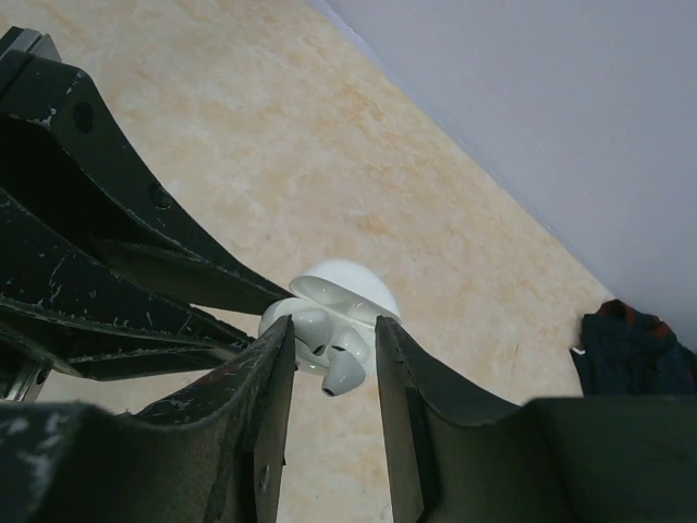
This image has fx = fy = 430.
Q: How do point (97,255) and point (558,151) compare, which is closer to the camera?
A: point (97,255)
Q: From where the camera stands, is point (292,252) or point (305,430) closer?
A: point (305,430)
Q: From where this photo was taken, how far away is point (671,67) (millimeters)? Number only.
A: 494
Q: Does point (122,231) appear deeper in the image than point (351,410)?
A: no
